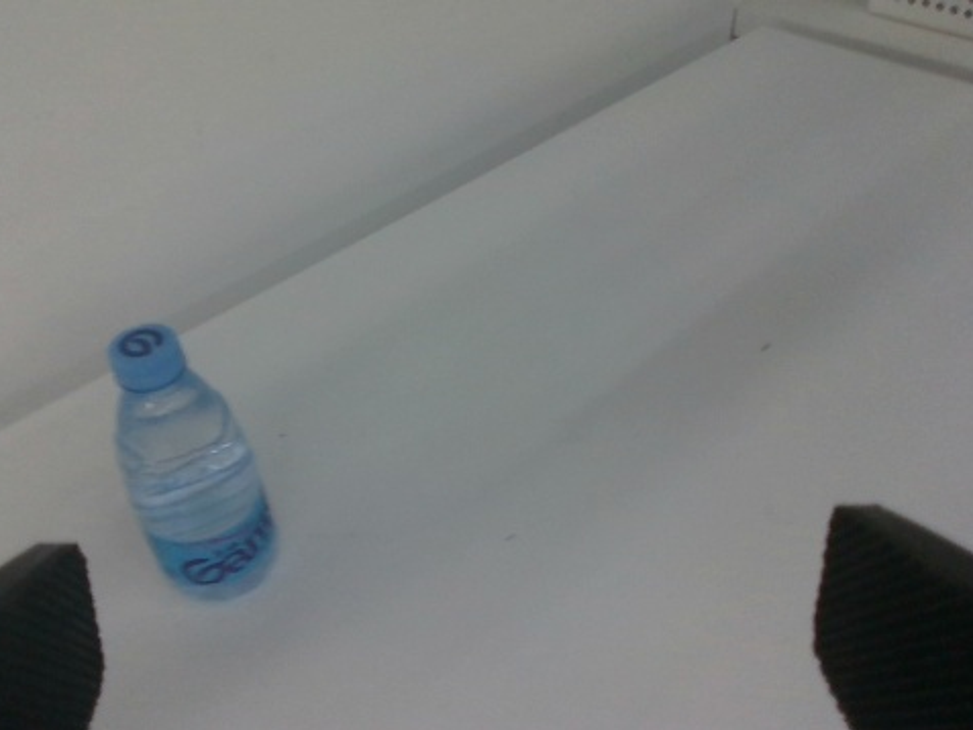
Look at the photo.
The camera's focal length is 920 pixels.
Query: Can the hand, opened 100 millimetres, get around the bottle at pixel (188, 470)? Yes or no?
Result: Yes.
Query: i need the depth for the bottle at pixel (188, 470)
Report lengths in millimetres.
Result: It's 433 millimetres away.
